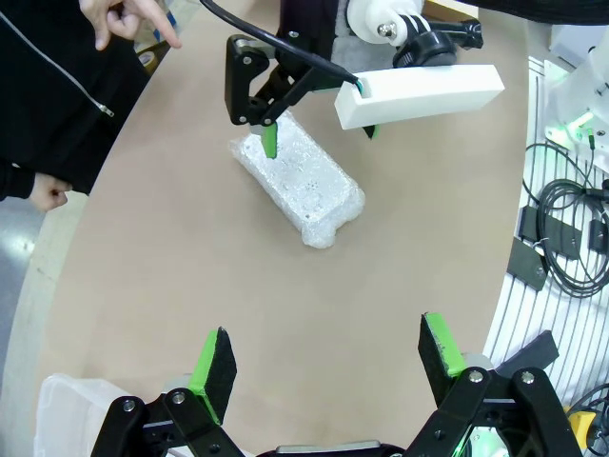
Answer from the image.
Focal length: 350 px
Which one is less deep in the scene, the surface at <26, 156> or the surface at <50, 208>? The surface at <26, 156>.
what is distance of the surface at <179, 13> to the camera About 1.725 m.
What's the z-distance of the surface at <199, 95> from the camera? About 0.476 m.
